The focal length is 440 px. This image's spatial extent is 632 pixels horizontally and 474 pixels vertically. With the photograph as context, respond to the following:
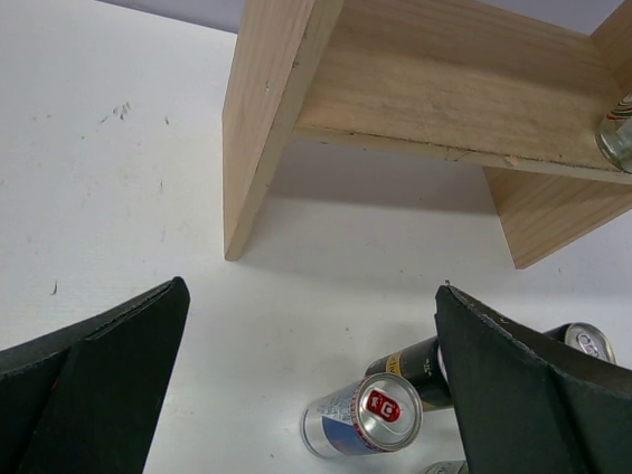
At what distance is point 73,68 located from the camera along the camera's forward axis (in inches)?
19.75

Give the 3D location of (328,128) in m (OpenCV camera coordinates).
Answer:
(0.008, -0.073, 0.293)

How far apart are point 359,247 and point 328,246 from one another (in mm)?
39

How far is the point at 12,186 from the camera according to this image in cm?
42.1

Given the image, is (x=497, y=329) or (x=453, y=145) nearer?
(x=497, y=329)

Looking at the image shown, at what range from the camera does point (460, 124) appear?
1.109 ft

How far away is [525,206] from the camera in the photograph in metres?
0.573

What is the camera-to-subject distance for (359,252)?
0.513 m

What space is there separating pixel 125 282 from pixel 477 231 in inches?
17.23

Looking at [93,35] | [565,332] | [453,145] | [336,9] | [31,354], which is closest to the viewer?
[31,354]

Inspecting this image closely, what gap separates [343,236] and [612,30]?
0.371 meters

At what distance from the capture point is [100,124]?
480mm

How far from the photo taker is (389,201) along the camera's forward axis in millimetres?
564

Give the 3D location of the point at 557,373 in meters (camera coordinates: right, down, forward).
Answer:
(0.041, 0.024, 0.073)

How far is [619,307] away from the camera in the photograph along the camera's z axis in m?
0.613

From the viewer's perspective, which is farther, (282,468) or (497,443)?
(282,468)

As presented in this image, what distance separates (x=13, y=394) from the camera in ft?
0.228

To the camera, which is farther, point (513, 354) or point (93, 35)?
point (93, 35)

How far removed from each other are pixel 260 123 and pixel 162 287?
20.3cm

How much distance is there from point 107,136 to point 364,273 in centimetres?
31.8

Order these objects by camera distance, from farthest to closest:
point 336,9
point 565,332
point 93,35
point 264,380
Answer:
point 93,35, point 264,380, point 565,332, point 336,9

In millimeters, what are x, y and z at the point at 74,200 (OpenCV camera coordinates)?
(-237, -36, 434)

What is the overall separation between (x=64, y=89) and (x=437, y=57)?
39.8 cm
